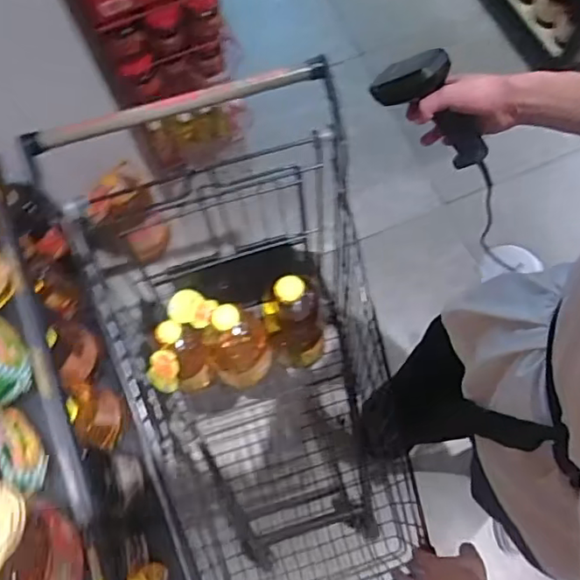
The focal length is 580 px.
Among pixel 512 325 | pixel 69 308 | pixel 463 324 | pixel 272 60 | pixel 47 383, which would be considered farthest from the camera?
pixel 272 60

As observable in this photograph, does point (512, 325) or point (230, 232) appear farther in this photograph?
point (230, 232)

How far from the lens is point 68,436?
104.9 cm

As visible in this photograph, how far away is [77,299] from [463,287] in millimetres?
1007

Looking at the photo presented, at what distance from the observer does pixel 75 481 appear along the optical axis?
1.02 metres

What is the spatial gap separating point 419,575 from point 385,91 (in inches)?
24.39

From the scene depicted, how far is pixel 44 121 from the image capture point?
3.972 feet

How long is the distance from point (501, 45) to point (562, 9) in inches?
14.53

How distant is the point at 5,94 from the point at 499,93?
0.95 m

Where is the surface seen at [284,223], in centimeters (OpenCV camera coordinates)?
(-1.5, -18.9, 163.4)

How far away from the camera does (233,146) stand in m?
1.56

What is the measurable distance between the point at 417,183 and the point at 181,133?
655 mm

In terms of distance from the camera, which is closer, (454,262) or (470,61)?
(454,262)

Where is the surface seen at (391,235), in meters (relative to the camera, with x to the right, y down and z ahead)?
(0.282, -0.151, 1.603)

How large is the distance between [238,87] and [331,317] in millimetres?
543

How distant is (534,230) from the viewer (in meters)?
1.58

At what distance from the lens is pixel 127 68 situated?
1.21m

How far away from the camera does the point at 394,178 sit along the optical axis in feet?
5.23

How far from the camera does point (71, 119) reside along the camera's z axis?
1.24m

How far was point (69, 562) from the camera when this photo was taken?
3.013 ft

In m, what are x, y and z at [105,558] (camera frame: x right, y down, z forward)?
(-0.324, 0.471, 1.017)

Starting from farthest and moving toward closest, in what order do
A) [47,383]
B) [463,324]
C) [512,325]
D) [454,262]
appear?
[454,262], [47,383], [463,324], [512,325]

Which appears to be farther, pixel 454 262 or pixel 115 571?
pixel 454 262
